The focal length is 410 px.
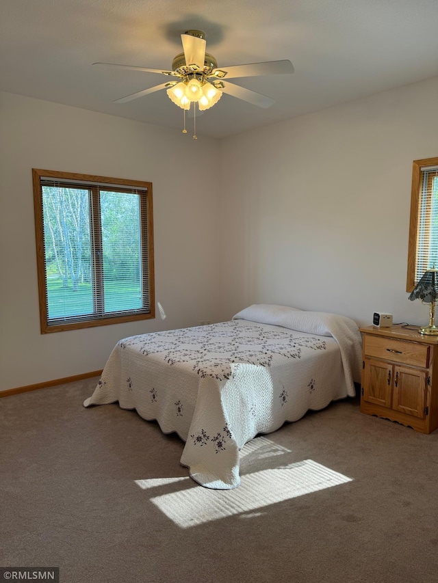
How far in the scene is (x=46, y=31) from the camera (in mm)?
2441

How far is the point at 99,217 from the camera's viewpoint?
411 centimetres

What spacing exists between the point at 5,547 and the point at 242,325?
105 inches

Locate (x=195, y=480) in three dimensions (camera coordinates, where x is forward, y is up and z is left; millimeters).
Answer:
(2324, -1073, 134)

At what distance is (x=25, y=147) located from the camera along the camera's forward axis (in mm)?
3615

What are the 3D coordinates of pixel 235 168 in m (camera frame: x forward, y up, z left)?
(4.89, 1.47, -0.19)

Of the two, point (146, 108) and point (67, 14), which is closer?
point (67, 14)

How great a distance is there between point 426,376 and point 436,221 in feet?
4.07

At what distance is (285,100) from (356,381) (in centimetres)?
257

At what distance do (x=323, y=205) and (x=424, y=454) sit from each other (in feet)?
7.81

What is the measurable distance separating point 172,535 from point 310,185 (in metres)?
3.33

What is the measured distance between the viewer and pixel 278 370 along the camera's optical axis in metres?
2.92

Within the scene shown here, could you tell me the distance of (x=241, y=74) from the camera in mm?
2355

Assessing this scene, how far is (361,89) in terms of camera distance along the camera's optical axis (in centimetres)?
341

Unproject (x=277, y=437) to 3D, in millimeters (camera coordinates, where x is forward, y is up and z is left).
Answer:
(2871, -1023, -411)

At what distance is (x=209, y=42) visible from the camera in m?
2.60

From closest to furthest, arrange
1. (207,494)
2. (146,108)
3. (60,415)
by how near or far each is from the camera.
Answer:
(207,494) → (60,415) → (146,108)

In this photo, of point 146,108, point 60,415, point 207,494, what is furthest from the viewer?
point 146,108

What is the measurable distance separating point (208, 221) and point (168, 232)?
631 mm

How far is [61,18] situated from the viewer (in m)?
2.31

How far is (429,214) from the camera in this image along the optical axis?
327 centimetres

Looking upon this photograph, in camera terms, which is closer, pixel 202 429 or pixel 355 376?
pixel 202 429

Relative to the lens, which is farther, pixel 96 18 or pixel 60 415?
pixel 60 415
